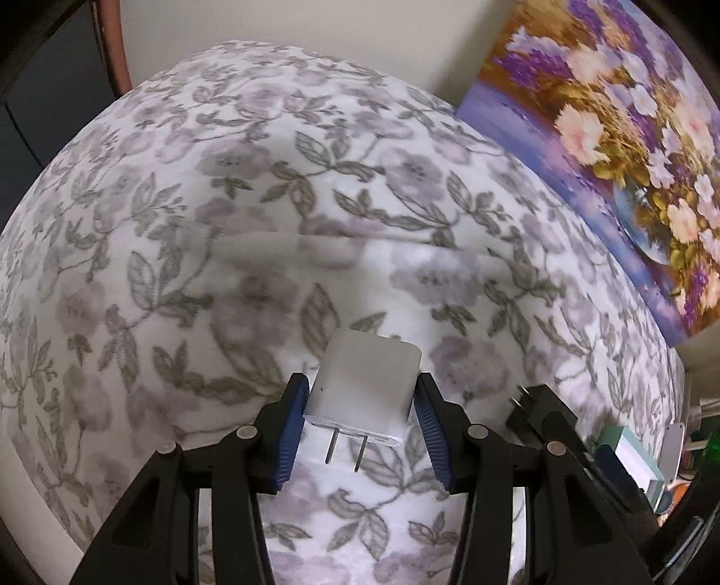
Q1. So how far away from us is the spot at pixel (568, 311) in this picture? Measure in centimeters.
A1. 21.7

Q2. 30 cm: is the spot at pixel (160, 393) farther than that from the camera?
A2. No

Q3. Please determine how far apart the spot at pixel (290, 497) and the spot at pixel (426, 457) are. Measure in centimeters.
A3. 9.3

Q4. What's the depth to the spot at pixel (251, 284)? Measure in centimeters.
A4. 17.5

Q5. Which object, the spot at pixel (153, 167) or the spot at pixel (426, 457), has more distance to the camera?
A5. spot at pixel (153, 167)

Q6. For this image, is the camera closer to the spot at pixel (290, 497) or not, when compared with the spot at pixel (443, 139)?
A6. Yes

